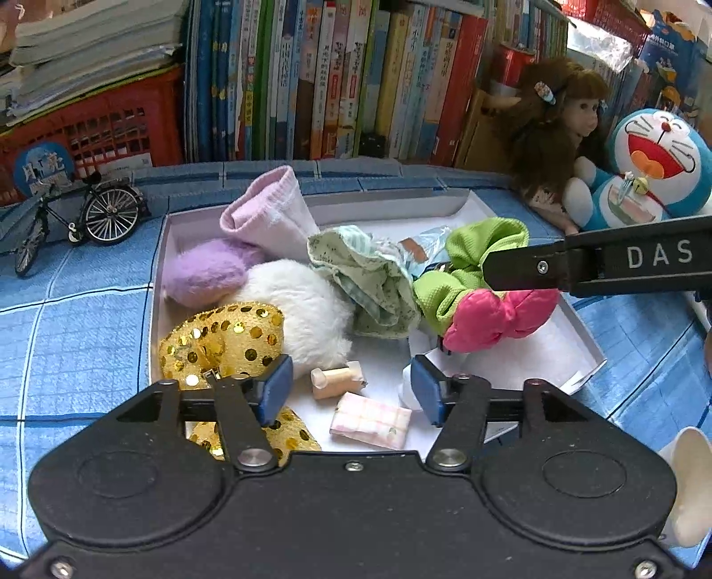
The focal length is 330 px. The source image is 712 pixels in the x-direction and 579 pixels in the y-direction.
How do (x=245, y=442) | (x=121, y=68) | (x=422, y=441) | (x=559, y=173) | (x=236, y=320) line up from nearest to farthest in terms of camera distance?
1. (x=245, y=442)
2. (x=236, y=320)
3. (x=422, y=441)
4. (x=121, y=68)
5. (x=559, y=173)

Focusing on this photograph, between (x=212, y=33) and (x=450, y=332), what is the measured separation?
0.347 m

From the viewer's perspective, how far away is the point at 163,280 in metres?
0.187

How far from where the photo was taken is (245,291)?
19.3 centimetres

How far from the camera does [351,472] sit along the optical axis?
57mm

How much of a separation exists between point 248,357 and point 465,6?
45.4 cm

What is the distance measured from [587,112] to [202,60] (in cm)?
47.0

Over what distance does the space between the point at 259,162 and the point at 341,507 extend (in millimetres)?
363

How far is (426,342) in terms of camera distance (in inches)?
7.74

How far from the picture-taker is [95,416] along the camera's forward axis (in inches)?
5.92

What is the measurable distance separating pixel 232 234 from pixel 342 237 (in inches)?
3.17

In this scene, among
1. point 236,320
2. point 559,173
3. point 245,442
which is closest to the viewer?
point 245,442

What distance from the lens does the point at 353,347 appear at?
21.8 centimetres

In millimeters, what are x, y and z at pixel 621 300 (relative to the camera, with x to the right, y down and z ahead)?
(322, 24, 304)

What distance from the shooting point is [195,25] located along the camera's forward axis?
0.230 m

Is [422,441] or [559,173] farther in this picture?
[559,173]

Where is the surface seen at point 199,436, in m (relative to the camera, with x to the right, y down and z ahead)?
(-0.075, 0.075, 0.136)

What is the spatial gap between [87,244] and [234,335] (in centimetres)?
24.4

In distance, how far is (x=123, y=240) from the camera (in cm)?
26.8

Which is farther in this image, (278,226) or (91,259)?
(91,259)

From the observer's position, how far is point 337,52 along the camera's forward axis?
32.9cm

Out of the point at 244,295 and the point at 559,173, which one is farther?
the point at 559,173

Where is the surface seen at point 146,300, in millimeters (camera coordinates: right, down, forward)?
(-159, 15, 220)
